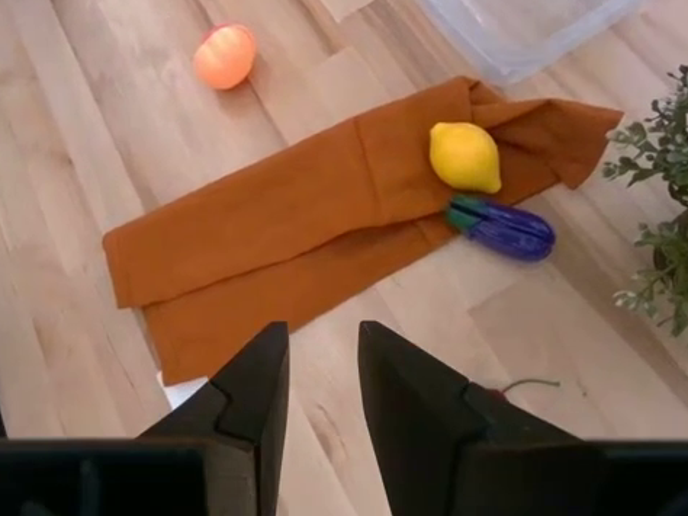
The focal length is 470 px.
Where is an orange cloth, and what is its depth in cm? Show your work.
Location: (261, 249)
Opposite edges: (329, 130), (398, 268)
Span in the image = sqrt((398 - 329)**2 + (268 - 130)**2) = 154 px
Actual span ~ 12.5 cm
Distance from the camera = focal length * actual span / span in the image = 470 * 12.5 / 154 = 38.1 cm
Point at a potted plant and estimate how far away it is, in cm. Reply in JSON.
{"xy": [687, 146], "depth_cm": 20.9}
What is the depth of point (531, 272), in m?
0.34
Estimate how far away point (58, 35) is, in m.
0.50
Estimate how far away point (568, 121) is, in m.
0.31
